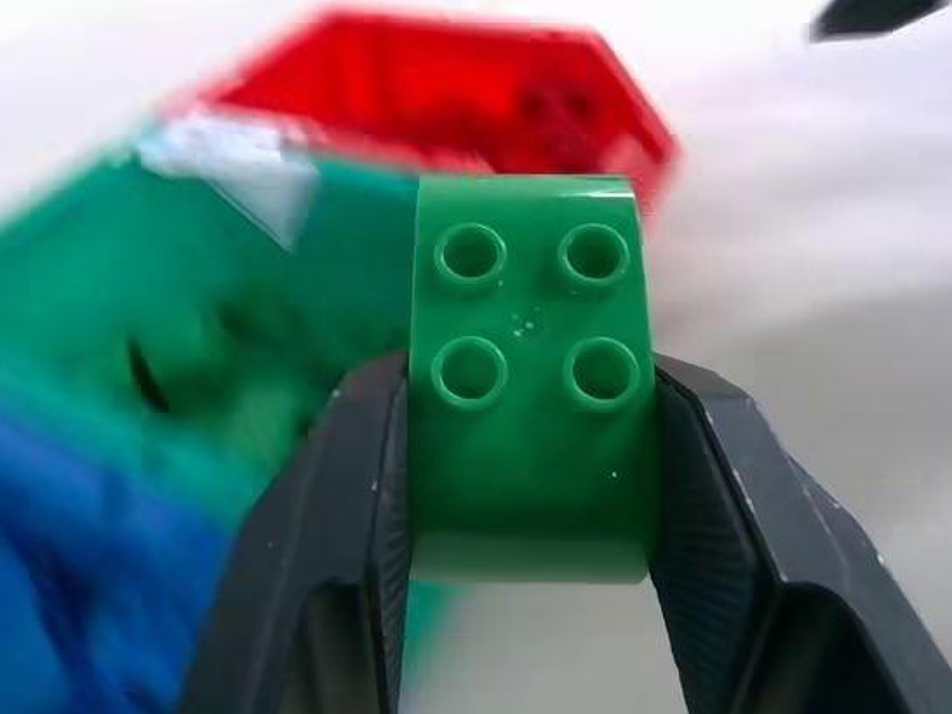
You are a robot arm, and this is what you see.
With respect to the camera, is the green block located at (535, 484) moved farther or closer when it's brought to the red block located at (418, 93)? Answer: Farther
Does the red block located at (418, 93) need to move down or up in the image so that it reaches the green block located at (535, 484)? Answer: Down
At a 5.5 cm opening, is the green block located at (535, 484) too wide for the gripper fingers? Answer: No
